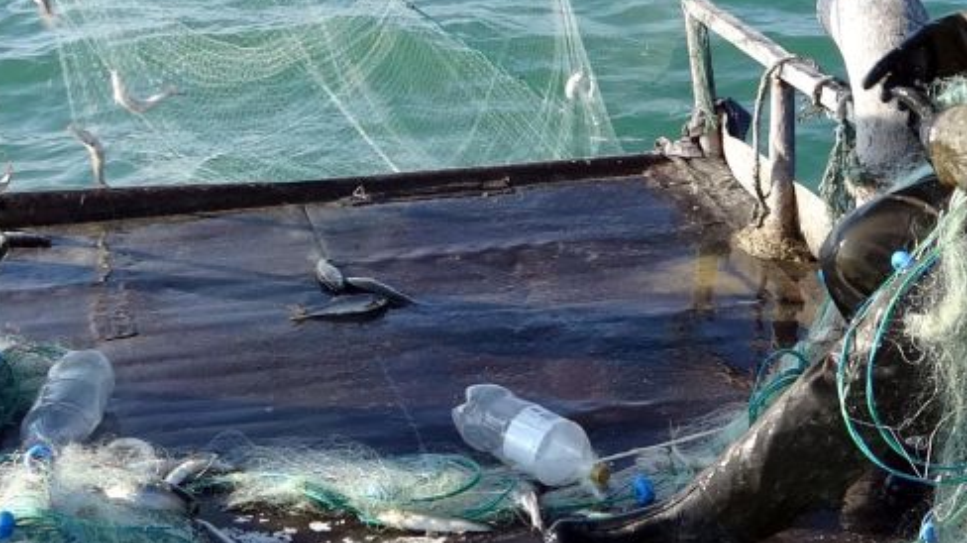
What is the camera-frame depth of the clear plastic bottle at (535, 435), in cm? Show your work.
Edge pixels: (458, 403), (598, 477)
Real span parallel to the image plane: about 37.2 cm
Span in pixels = sqrt((598 - 458)^2 + (477 - 403)^2) = 158 px
Focal length: about 2050 px
Distance from the camera = focal length * real span / span in pixels = 2050 * 37.2 / 158 = 482.7 cm
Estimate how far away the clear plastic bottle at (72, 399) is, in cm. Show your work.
Edge pixels: (98, 350), (45, 449)
Real span parallel to the image plane: about 27.6 cm
Span in pixels = sqrt((98 - 45)^2 + (449 - 350)^2) = 112 px
Distance from the camera = focal length * real span / span in pixels = 2050 * 27.6 / 112 = 505.2 cm
